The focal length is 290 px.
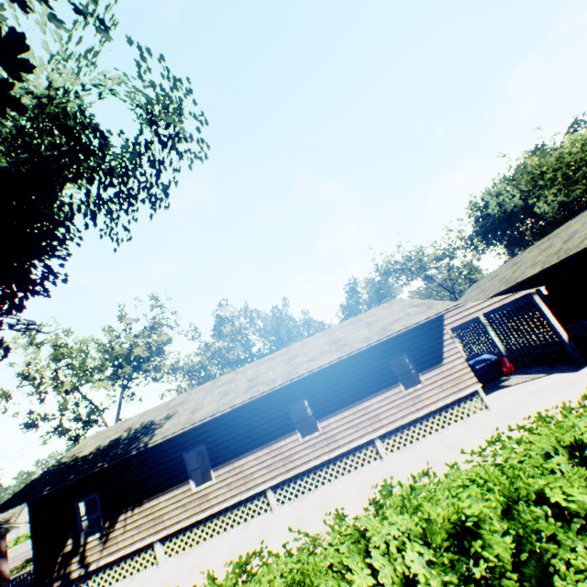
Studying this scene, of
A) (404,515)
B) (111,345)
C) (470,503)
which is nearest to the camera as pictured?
(470,503)

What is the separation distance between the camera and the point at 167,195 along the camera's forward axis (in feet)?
40.6

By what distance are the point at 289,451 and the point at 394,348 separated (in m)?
6.52

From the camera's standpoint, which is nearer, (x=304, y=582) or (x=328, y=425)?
(x=304, y=582)

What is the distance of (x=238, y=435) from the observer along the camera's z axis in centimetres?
1302

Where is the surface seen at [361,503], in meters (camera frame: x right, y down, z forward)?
(2.18, 6.70, 9.38)

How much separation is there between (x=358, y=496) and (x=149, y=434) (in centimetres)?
923

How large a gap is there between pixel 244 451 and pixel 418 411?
777 centimetres

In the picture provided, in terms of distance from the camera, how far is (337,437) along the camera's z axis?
12664 millimetres

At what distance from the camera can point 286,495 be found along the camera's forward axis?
13484 millimetres

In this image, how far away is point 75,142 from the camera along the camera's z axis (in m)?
10.1

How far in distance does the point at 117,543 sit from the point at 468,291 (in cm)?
3378

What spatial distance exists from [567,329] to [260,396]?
18.6m

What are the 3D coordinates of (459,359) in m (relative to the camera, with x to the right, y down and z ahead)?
(7.48, 2.95, 13.19)

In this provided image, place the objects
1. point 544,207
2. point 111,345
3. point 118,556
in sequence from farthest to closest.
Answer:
point 544,207
point 111,345
point 118,556

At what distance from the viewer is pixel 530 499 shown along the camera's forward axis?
2.83 m

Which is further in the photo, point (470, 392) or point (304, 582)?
point (470, 392)

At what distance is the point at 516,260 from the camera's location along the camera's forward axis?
23359 mm

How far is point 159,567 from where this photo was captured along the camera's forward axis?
11.8 meters

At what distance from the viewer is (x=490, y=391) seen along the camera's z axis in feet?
50.4

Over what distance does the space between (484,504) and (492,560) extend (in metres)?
0.45

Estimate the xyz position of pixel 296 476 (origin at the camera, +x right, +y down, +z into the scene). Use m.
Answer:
(0.14, 7.75, 12.44)

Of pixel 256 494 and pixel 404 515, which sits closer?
pixel 404 515
